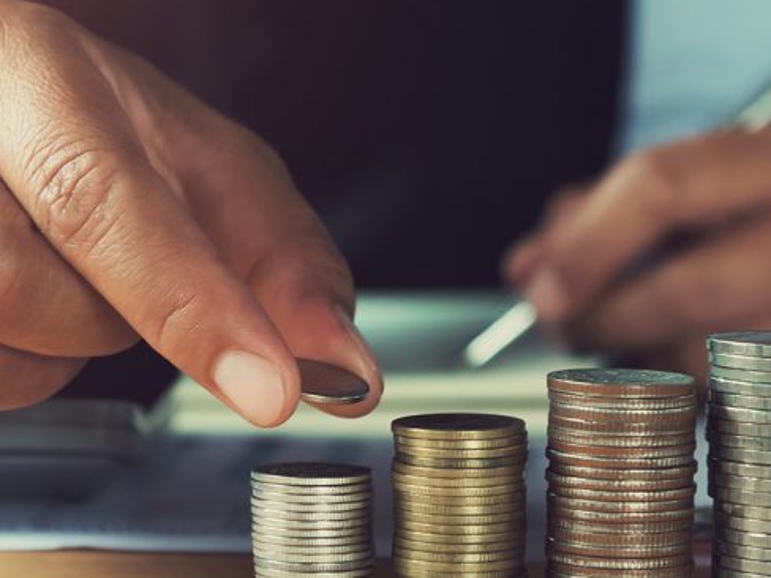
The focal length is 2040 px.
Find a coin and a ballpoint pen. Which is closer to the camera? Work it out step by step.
Coin: at (620, 460), depth ≈ 32.3 cm
Ballpoint pen: at (746, 122), depth ≈ 54.2 cm
Comparison: 32.3 < 54.2
Closer: coin
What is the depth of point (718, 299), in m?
0.486
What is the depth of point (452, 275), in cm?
72.4
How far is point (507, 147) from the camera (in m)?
0.733
